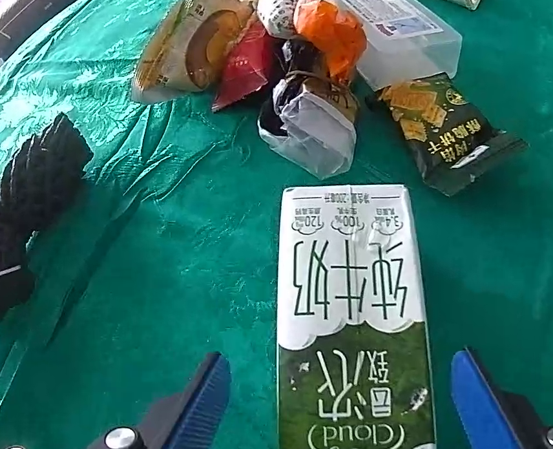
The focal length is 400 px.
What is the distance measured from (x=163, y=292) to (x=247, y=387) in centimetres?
5.9

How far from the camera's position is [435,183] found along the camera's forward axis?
0.17 metres

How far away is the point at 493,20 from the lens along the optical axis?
0.25m

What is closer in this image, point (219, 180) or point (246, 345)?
point (246, 345)

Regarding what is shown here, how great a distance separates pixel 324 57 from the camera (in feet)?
0.62

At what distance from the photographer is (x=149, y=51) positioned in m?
0.21

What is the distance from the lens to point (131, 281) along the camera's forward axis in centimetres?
18.1

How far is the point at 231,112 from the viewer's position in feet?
0.74

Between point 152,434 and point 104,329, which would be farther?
point 104,329

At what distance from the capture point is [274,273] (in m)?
0.17

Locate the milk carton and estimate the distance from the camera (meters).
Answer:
[355,351], 0.112 meters

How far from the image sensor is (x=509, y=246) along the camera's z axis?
0.519 feet

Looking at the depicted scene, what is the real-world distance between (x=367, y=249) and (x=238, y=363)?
0.232 feet

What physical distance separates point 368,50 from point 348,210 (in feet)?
0.37

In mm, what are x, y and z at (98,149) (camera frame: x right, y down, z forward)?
(-114, -49, 233)

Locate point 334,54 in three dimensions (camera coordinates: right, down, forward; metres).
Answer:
(0.025, -0.082, 0.178)

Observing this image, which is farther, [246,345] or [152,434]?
[246,345]

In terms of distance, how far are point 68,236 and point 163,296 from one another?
0.249 ft
